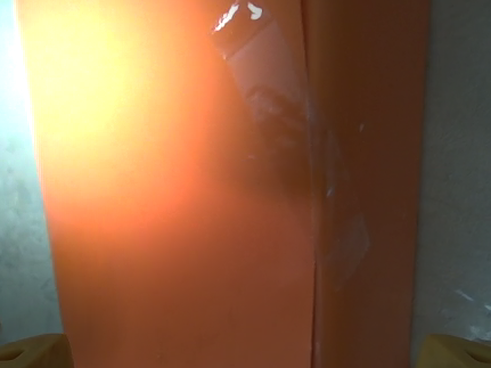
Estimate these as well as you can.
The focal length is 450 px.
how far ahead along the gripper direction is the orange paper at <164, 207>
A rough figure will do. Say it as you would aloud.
Sixty-two millimetres.
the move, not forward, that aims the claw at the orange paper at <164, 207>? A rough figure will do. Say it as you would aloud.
Left twenty-seven millimetres, up one millimetre.
